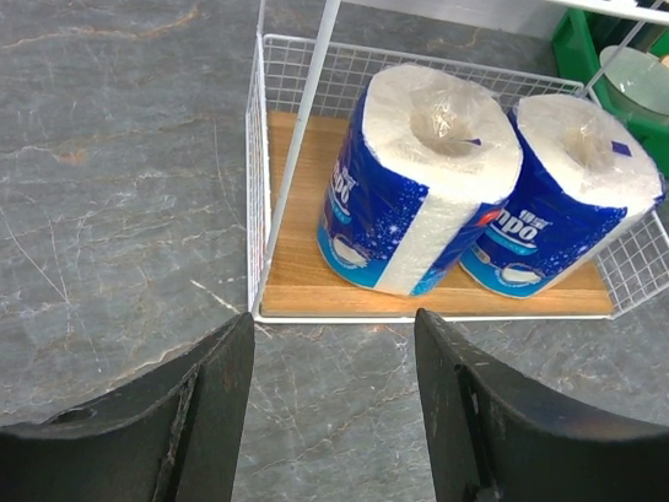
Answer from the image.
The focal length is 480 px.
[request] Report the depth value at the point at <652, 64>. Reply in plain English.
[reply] Somewhere near 53.9 centimeters.
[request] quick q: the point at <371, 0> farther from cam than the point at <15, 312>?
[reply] Yes
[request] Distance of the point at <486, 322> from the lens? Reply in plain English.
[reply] Around 36.9 centimeters.
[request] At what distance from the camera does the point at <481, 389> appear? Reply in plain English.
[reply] It's roughly 8.6 centimeters from the lens.
